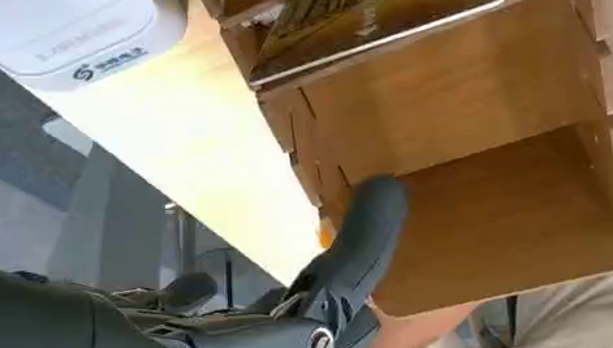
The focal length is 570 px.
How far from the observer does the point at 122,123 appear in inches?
12.19

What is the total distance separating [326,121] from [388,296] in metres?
0.073

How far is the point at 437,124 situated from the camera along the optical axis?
228 mm

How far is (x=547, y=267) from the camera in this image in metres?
0.206

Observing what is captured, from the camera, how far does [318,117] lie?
227mm

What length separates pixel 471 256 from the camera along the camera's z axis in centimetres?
21.9

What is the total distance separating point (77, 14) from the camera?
0.211m

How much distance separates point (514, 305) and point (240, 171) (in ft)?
1.653

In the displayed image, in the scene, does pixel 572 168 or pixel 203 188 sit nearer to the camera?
pixel 572 168

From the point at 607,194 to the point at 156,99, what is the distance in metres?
0.213

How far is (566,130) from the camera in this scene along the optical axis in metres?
0.227

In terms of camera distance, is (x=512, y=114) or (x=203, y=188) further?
(x=203, y=188)

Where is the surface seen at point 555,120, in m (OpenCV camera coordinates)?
(0.095, -0.021, 0.226)

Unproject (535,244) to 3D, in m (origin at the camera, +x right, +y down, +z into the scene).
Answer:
(0.083, 0.026, 0.212)

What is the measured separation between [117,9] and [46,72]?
0.048 meters

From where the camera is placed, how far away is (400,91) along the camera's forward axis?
219 mm

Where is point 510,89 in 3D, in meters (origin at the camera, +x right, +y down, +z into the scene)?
(0.076, -0.032, 0.217)

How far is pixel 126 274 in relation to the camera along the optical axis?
1194 millimetres

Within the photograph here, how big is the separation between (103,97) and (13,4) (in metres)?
0.089

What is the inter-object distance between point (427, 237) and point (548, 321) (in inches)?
21.78
